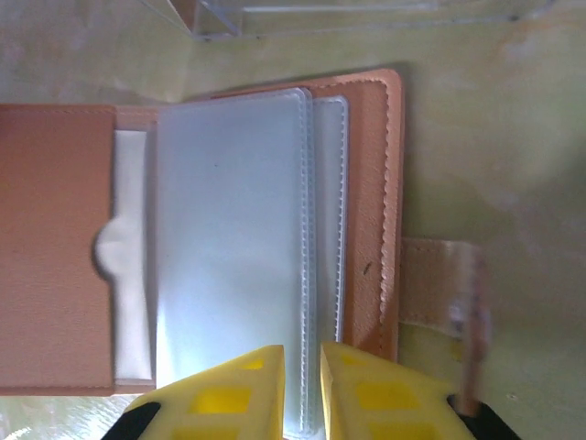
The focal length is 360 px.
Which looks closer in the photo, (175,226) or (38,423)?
(175,226)

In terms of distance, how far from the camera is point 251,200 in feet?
0.32

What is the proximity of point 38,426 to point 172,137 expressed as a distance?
18.0cm

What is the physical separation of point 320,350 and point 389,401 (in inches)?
1.04

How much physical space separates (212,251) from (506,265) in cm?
7.7

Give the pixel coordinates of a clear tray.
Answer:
(221, 14)

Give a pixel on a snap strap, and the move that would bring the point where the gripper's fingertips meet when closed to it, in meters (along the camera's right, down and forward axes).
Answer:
(439, 285), offset (0.033, -0.021, -0.006)

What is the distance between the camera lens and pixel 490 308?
8.2cm

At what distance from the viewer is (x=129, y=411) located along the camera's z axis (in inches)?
2.44

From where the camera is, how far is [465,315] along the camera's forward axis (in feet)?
0.28

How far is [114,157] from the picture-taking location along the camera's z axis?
12.5 centimetres

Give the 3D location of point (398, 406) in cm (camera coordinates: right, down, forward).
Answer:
(2.0, 3.7, 7.0)

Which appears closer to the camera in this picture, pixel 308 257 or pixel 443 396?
pixel 443 396

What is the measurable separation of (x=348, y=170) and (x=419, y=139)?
19 millimetres

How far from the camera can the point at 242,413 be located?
61mm

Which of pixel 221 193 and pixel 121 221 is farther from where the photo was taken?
pixel 121 221

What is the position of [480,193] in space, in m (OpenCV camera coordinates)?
(0.043, -0.006, 0.082)

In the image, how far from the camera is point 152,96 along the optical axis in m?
0.13

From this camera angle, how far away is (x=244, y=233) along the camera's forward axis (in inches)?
3.93
